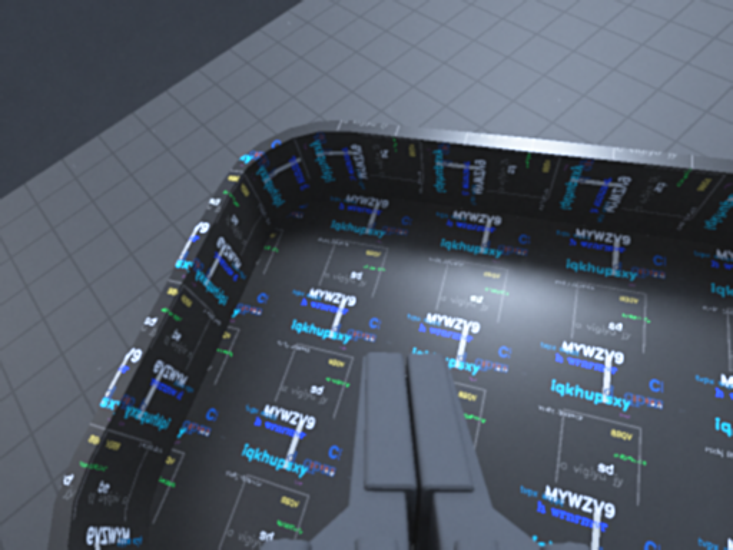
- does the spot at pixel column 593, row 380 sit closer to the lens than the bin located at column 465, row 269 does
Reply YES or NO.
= YES
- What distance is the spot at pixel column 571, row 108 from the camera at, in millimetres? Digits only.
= 303
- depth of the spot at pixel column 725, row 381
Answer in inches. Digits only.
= 8.2
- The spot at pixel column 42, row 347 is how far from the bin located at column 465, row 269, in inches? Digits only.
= 9.9
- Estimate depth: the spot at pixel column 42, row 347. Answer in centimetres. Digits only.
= 27.6
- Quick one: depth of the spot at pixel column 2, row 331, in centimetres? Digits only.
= 28.6
